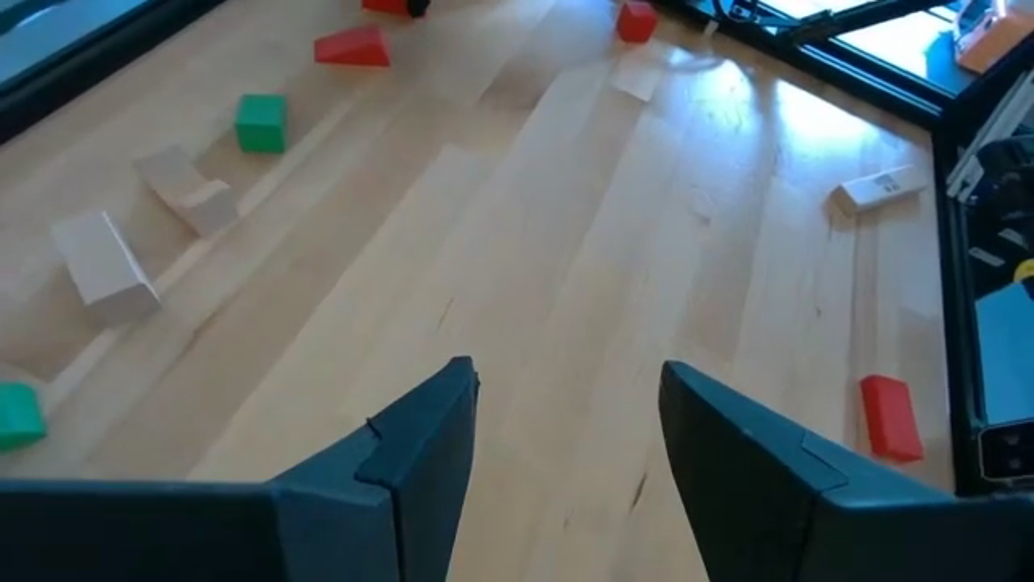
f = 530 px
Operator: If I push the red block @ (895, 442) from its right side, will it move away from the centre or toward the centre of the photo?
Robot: toward the centre
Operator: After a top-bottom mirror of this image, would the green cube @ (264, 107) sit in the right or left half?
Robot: left
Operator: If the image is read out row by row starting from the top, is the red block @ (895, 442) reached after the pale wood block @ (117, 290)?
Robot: yes
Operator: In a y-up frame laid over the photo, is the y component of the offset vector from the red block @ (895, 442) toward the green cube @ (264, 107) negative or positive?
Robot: positive
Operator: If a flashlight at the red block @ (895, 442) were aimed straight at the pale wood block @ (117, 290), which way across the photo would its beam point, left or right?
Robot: left
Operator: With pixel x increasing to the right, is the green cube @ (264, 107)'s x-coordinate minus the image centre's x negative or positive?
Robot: negative
